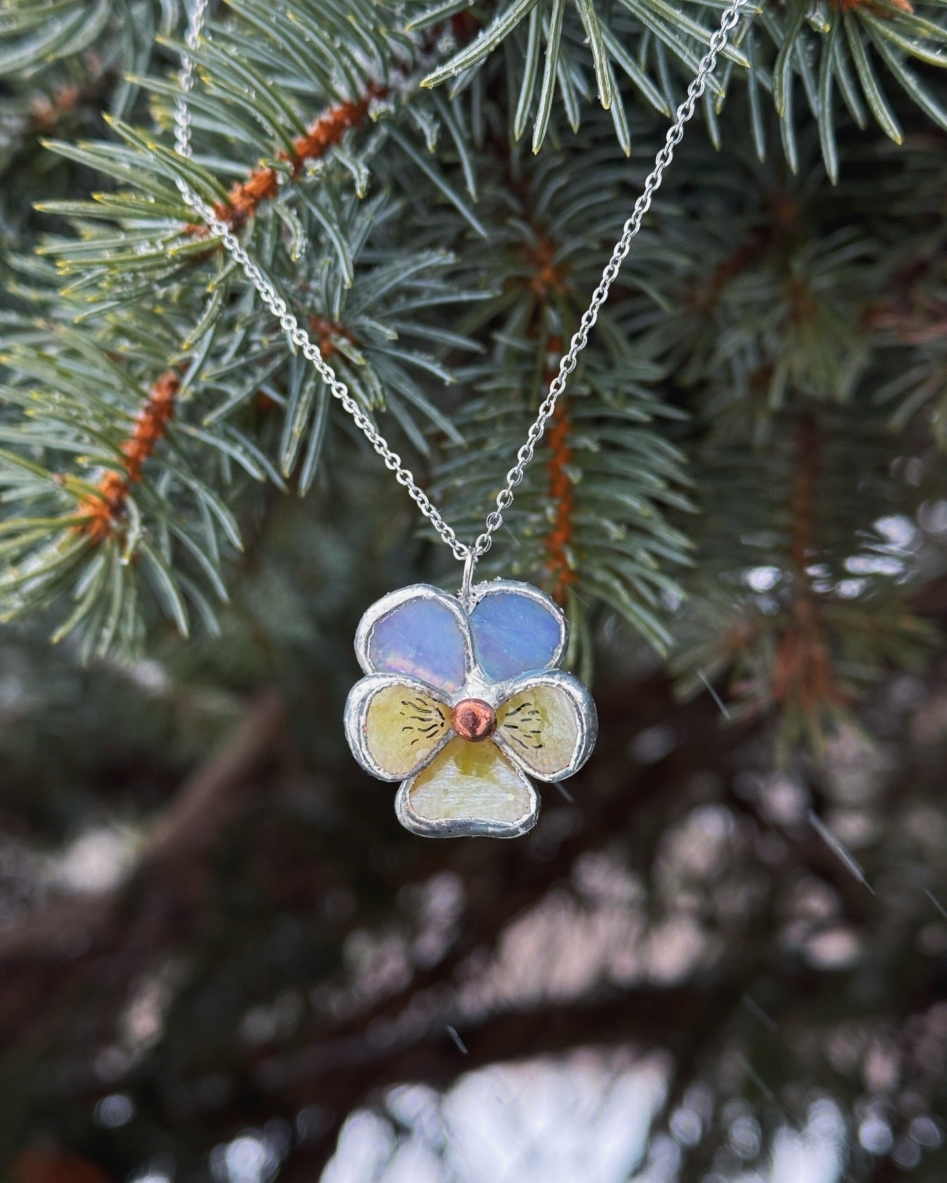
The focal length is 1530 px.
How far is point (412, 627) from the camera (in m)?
0.17
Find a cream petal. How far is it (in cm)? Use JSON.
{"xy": [469, 794], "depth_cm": 16.6}
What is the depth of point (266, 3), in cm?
15.5
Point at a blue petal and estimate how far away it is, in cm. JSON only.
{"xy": [420, 644], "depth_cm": 16.8}
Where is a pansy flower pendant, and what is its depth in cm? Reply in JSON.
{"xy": [467, 705], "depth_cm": 16.7}
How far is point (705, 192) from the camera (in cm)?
18.5
